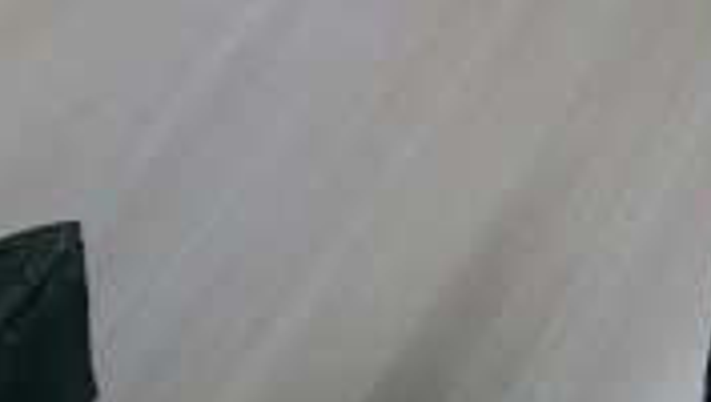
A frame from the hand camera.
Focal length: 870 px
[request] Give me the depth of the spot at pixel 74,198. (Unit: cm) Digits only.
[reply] 15.5
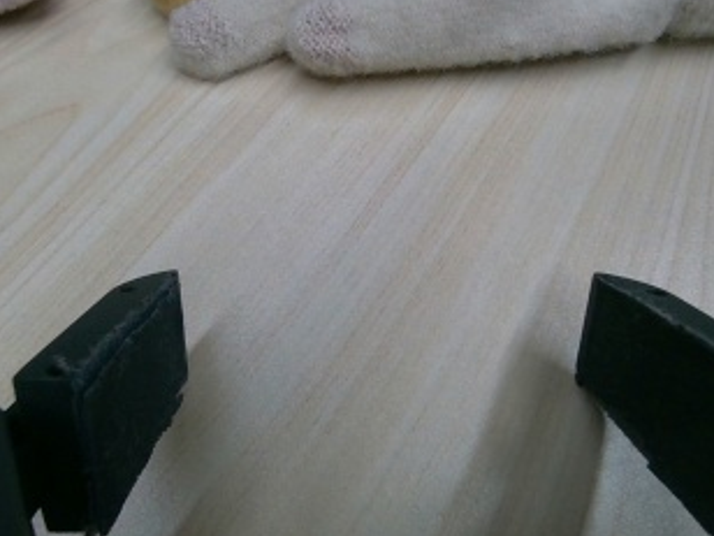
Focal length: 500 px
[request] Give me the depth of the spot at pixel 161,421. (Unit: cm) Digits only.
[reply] 7.7
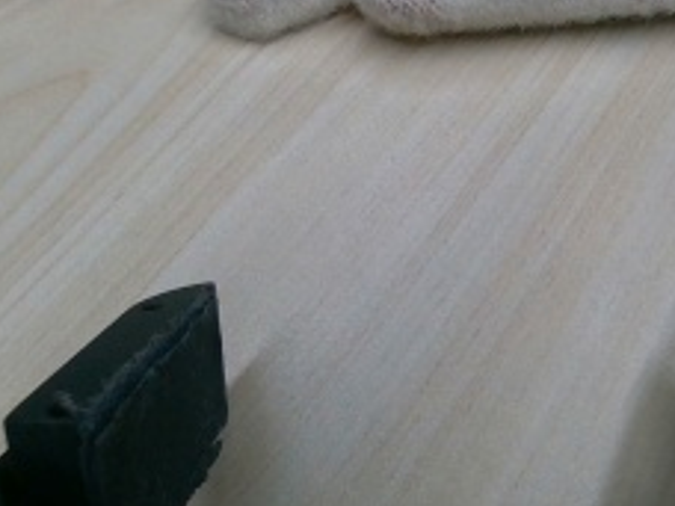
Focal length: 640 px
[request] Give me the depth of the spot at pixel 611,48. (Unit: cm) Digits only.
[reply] 13.7
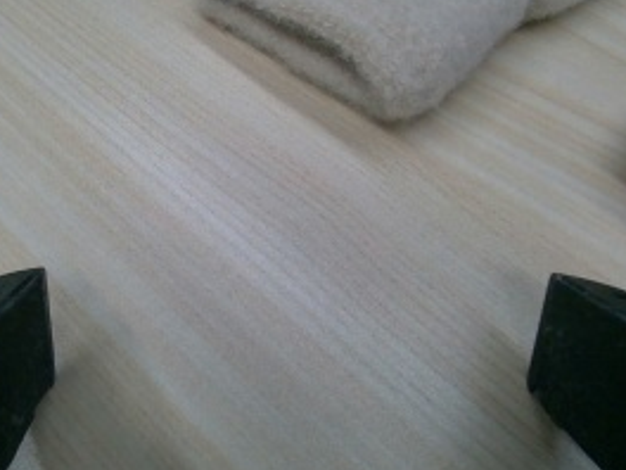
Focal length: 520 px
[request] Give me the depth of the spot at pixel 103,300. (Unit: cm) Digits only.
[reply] 10.1
